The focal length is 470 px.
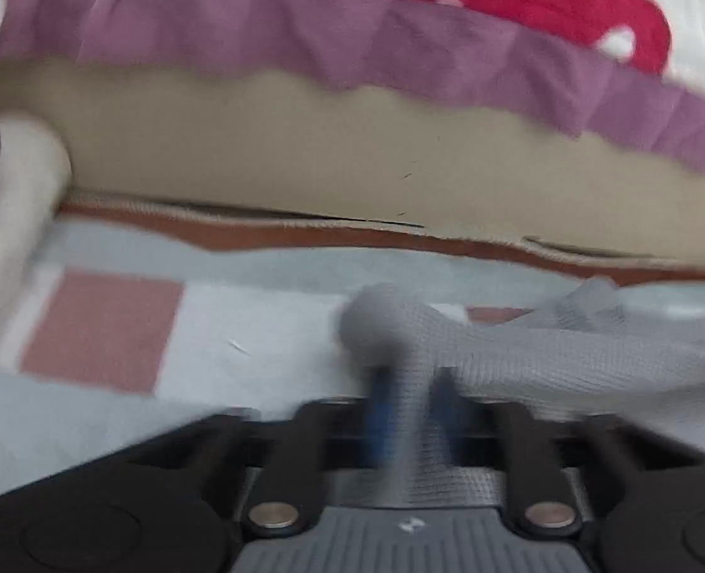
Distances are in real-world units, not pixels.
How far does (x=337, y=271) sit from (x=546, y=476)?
7.93 inches

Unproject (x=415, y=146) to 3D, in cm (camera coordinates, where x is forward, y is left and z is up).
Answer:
(23.5, -3.2, 7.2)

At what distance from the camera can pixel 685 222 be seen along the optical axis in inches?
10.32

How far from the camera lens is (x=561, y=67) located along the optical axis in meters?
0.195

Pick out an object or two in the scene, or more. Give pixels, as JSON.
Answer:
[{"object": "floor covering", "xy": [107, 327]}, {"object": "grey mesh-knit garment", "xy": [561, 359]}]

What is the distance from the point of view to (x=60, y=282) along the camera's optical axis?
0.748ft

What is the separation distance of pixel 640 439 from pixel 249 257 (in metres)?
0.220

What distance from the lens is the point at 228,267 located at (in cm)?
25.5

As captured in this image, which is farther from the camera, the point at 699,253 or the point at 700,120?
the point at 699,253

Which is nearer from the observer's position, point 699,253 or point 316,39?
point 316,39

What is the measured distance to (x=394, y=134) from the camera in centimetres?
23.0

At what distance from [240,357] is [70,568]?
0.623 feet

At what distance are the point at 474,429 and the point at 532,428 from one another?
14mm

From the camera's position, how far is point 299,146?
0.781 ft

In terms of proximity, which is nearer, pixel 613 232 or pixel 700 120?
pixel 700 120

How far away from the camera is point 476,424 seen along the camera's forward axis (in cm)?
9.8

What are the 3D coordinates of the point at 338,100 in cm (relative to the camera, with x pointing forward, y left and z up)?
(21.8, 0.8, 9.1)

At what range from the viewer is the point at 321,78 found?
0.209 metres
